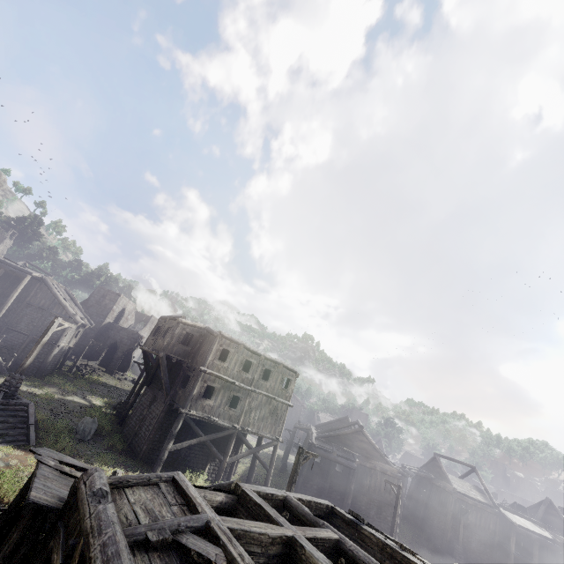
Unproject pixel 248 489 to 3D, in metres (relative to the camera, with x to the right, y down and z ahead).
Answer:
(-1.07, 6.72, 9.13)

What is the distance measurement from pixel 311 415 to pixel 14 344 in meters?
55.0

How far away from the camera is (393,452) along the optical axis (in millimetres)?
79000

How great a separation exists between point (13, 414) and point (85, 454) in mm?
4345

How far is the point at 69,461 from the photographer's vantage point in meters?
8.48

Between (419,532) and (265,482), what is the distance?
2488 cm

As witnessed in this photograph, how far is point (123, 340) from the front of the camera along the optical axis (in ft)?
144

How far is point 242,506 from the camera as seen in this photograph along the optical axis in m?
8.64

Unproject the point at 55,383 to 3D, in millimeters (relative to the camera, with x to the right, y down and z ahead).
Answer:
(-22306, 10044, 27828)

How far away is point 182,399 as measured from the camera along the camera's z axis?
19.4 m

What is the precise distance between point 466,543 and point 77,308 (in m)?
51.8

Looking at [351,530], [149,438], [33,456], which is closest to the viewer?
[351,530]

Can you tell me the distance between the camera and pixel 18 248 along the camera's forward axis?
78.4 m

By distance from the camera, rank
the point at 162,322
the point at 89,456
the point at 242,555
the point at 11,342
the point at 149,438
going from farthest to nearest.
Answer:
the point at 11,342 → the point at 162,322 → the point at 149,438 → the point at 89,456 → the point at 242,555

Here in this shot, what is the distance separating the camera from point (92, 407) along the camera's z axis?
26219 mm

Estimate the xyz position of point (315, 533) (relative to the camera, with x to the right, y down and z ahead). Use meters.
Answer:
(0.93, 6.91, 7.74)

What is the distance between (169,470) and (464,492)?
34031mm

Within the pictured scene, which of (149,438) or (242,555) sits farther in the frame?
(149,438)

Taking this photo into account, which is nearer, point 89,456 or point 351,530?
point 351,530

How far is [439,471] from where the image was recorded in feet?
119

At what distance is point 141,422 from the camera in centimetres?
2112

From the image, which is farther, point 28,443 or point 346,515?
point 28,443

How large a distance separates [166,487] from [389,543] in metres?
7.63
